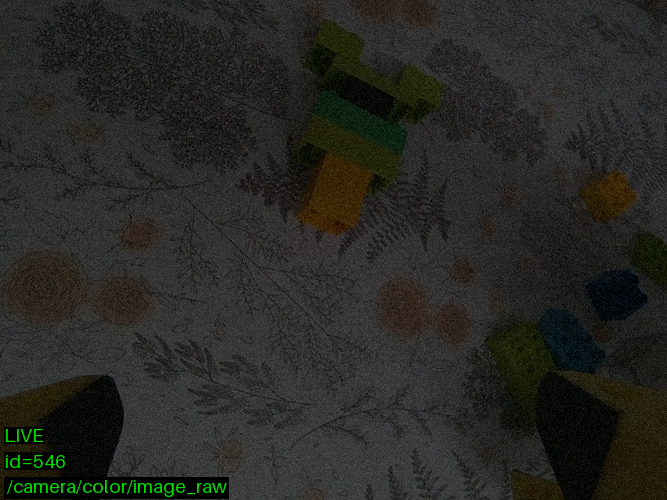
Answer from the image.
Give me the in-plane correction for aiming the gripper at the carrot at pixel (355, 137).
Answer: Aligning the claw with the carrot at pixel (355, 137) in the gripper frame takes 20 mm to the right and 10 mm up.
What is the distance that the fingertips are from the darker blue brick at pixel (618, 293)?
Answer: The Euclidean distance from the gripper fingertips to the darker blue brick at pixel (618, 293) is 331 mm.
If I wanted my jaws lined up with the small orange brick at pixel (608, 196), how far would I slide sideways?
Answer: The lateral offset of the small orange brick at pixel (608, 196) from the gripper fingertips is 237 mm to the right.
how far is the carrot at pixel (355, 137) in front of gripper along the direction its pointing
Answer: The approach-axis offset between the TCP and the carrot at pixel (355, 137) is 201 mm.
